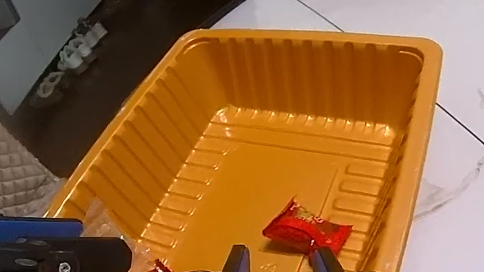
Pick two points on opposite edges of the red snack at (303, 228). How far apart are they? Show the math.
Actual size ≈ 4.5 cm
Edges: (276, 216), (342, 246)
Apparent size = √((342 − 276)² + (246 − 216)²) = 72 px
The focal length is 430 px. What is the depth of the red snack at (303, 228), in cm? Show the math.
Depth = focal length × actual size / apparent size = 430 × 4.5 / 72 = 26.9 cm
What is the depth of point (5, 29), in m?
1.758
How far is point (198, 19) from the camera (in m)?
2.153
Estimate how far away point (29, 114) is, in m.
1.886
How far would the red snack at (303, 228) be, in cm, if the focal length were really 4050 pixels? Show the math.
Depth = focal length × actual size / apparent size = 4050 × 4.5 / 72 = 253.1 cm
